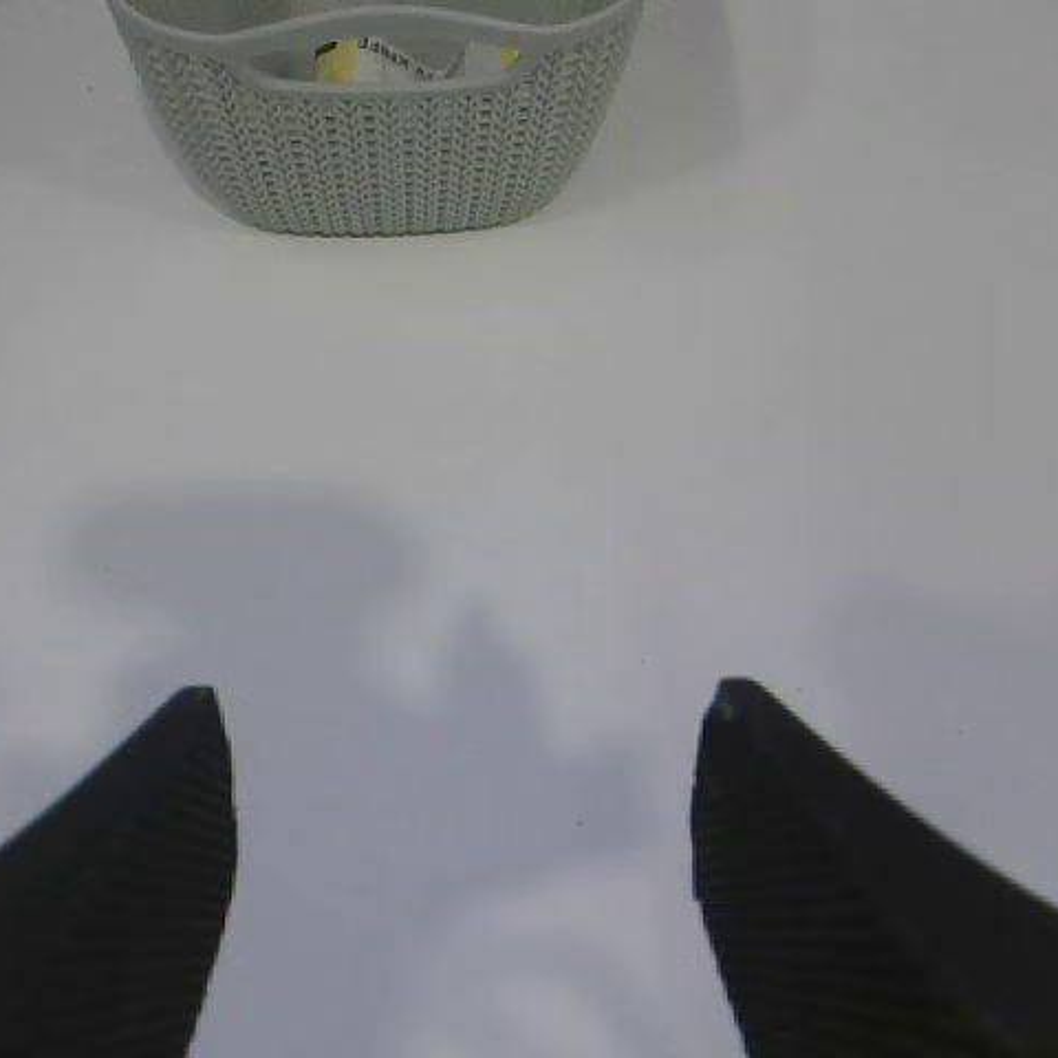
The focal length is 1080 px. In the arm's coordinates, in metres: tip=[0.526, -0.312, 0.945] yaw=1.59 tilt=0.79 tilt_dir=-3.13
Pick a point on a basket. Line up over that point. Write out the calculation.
Basket: at (305, 155)
Where the gripper would land: (441, 821)
Offset right in the image ≈ -0.038 m
Offset up in the image ≈ 0.181 m
Image right, in the arm's axes = (cos(yaw), sin(yaw)) = (cos(1.59), sin(1.59)) = (-0.019, 1.000)
Image up, in the arm's axes = (-sin(yaw), cos(yaw)) = (-1.000, -0.019)
Move = offset right · image right + offset up · image up = -0.038 · (-0.019, 1.000) + 0.181 · (-1.000, -0.019) = (-0.180, -0.041) m
New position = tip + move = (0.526, -0.312) + (-0.180, -0.041) = (0.346, -0.353) m
Length of the move = √((-0.180)² + (-0.041)²) = 0.185 m
Lined up to begin with (within 0.02 m)? 0.185 ≥ 0.02, so no
